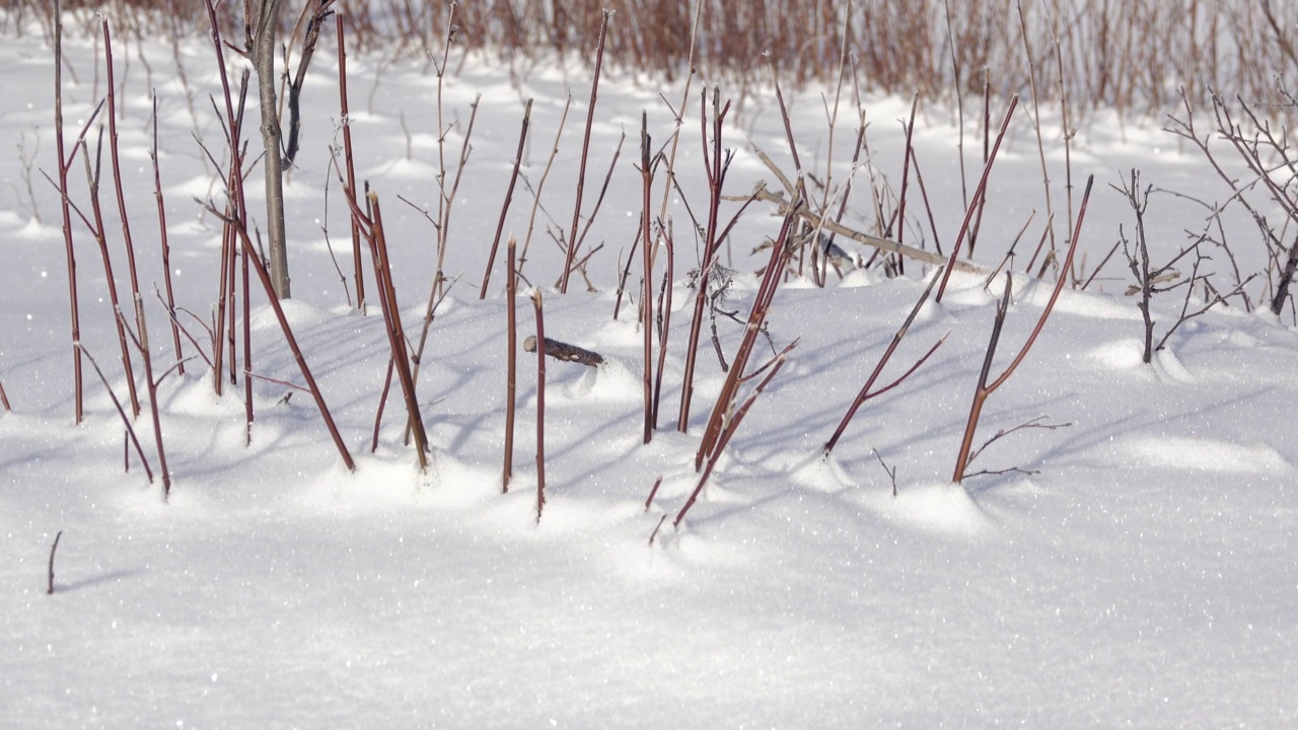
(1) how far apart the horizontal fallen stick located at <862, 238> and the brown stem located at <134, 273>
(Unit: m)
Solution: Roughly 1.79 m in a straight line.
(2) Which is largest, the sapling trunk located at <745, 345> or the brown stem located at <134, 273>?
Solution: The brown stem is bigger in reality.
(3) Depth comparison between the horizontal fallen stick located at <862, 238> and the sapling trunk located at <745, 345>: which is farther?
Solution: The horizontal fallen stick is the farther one.
